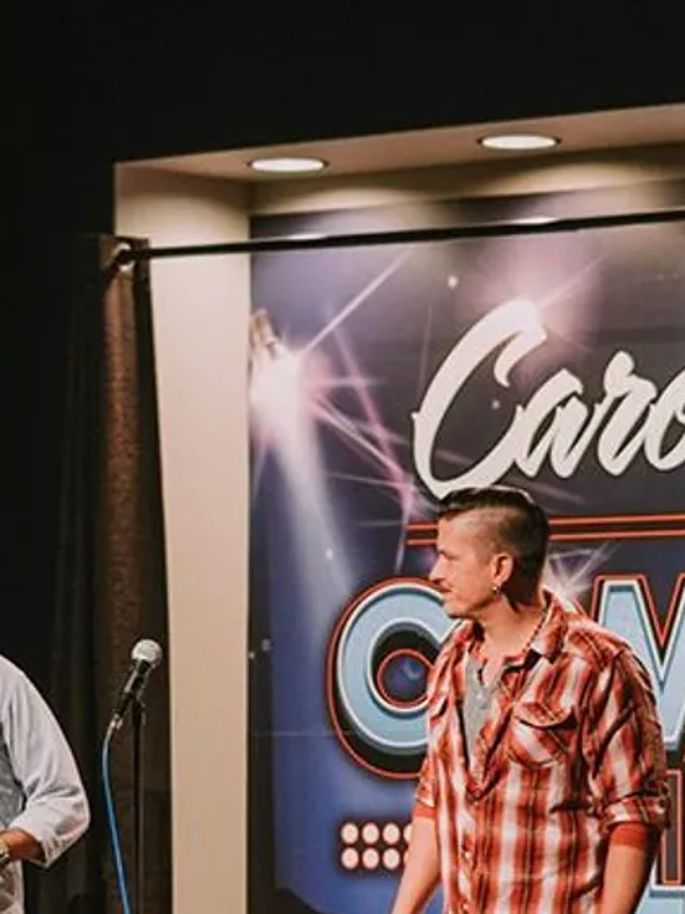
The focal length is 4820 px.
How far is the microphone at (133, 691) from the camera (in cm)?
1140.2
